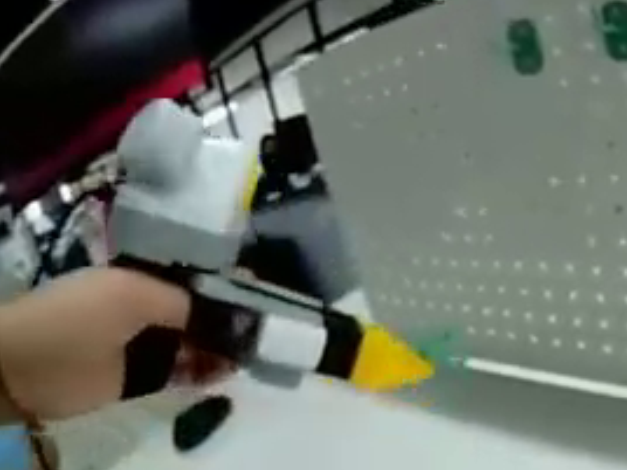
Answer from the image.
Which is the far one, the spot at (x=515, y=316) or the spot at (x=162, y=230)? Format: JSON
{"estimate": "spot at (x=515, y=316)"}
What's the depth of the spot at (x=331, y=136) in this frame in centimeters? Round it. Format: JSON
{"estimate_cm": 56}
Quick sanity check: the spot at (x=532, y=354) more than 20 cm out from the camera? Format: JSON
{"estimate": true}
